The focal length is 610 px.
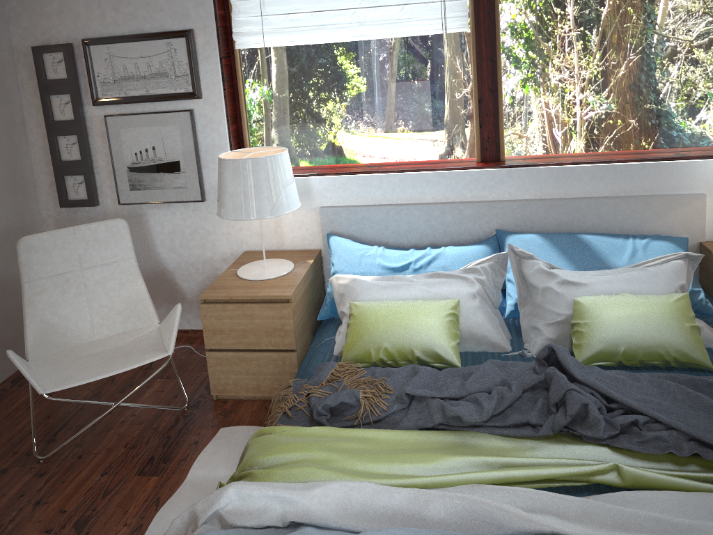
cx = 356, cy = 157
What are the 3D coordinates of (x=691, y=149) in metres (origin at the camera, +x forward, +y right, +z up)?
(3.00, 1.65, 0.04)

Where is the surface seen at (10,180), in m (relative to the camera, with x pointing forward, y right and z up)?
(3.26, -1.86, -0.13)

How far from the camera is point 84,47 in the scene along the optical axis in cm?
321

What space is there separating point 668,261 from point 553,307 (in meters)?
0.58

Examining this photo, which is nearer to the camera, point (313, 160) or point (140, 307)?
point (140, 307)

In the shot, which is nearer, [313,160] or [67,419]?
[67,419]

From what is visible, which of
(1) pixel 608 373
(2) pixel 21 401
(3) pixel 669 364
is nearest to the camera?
(1) pixel 608 373

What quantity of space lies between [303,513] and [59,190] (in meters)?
2.49

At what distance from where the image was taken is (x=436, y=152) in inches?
126

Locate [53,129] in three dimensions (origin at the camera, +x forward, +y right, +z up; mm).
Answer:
(3330, -1662, 150)

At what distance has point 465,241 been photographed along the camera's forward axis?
309 centimetres

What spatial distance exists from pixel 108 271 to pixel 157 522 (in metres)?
1.30

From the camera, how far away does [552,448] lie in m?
1.75

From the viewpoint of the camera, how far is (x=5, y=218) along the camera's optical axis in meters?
3.22

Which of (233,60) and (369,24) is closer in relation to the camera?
(369,24)

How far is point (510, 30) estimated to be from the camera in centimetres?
304

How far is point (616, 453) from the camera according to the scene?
1.71m

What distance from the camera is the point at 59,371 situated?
8.42 feet

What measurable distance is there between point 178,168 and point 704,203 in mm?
2637

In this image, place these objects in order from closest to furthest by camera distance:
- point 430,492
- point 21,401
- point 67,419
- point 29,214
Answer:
point 430,492, point 67,419, point 21,401, point 29,214

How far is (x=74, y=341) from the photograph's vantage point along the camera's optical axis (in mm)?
2854

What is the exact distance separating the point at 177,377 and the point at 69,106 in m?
1.57

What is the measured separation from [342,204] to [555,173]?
108 centimetres
